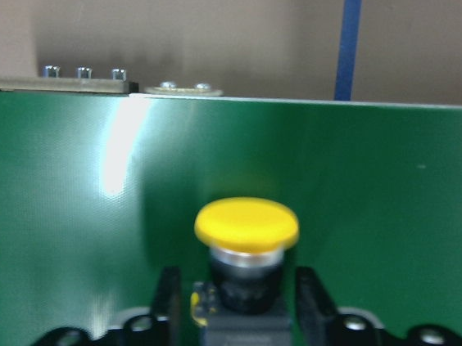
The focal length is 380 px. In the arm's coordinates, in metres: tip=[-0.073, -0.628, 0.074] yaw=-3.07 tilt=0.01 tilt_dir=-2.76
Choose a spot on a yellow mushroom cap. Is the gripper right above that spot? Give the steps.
Yellow mushroom cap: pixel (247, 226)
Going straight down, the gripper lands at: (242, 287)
Offset right in the picture ~ 0.001 m
Offset up in the picture ~ 0.031 m
Picture right, in the arm's axes = (cos(yaw), sin(yaw)) = (cos(-3.07), sin(-3.07)) = (-0.997, -0.072)
Picture up, in the arm's axes = (-sin(yaw), cos(yaw)) = (0.072, -0.997)
Move = offset right * picture right + offset up * picture up = 0.001 * (-0.997, -0.072) + 0.031 * (0.072, -0.997) = (0.001, -0.031) m
New position = tip + move = (-0.073, -0.628) + (0.001, -0.031) = (-0.072, -0.659) m
Length of the move = sqrt(0.001**2 + (-0.031)**2) = 0.031 m
Lined up (within 0.02 m)? 0.031 >= 0.02, so no
